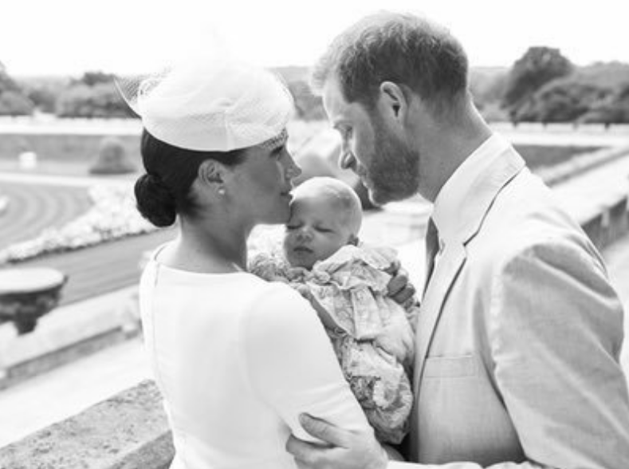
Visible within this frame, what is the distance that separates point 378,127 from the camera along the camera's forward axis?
5.22 ft

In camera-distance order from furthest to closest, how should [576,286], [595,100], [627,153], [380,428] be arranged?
[595,100] > [627,153] > [380,428] > [576,286]

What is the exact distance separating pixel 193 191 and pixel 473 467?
0.75 meters

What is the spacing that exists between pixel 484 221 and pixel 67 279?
1200 cm

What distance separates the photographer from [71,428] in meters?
2.08

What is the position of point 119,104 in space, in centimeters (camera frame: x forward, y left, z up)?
(4403, 1208, 801)

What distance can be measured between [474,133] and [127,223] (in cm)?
1794

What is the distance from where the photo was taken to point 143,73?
1464 mm

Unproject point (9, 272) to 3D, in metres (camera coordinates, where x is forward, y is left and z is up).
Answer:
(11.13, 4.76, -0.59)

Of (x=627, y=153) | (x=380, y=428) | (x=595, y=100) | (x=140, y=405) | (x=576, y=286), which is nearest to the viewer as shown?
(x=576, y=286)

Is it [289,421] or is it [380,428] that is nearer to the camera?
[289,421]

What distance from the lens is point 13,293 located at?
10.5m

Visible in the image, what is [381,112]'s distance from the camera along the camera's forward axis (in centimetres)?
157

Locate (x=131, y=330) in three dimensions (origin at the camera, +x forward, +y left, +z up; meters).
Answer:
(9.99, 2.57, -1.35)

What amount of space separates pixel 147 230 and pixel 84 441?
17.1 meters

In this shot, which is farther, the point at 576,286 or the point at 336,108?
the point at 336,108

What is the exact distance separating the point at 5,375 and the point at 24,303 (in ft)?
7.24

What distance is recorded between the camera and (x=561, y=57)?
123ft

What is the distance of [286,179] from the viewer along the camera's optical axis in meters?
1.47

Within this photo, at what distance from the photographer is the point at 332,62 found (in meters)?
1.60

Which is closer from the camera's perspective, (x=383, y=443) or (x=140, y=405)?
(x=383, y=443)

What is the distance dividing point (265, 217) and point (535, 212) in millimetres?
531

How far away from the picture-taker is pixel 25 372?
8.90 meters
